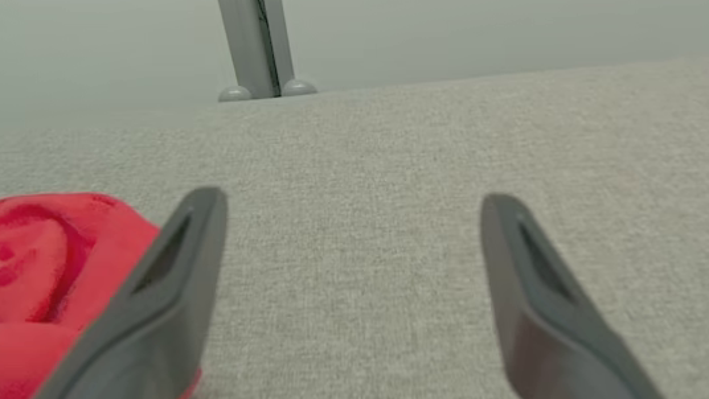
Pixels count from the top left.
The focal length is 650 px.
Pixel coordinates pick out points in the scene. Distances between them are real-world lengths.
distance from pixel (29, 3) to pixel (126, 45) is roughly 10.1 centimeters
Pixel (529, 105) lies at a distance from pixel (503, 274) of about 27.9 centimeters.
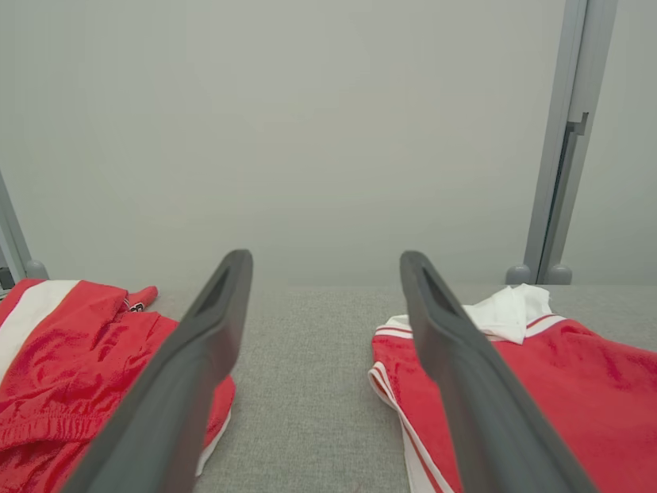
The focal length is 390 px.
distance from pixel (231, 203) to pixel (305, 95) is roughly 23.0 centimeters
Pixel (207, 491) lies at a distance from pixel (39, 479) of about 10.2 centimeters.
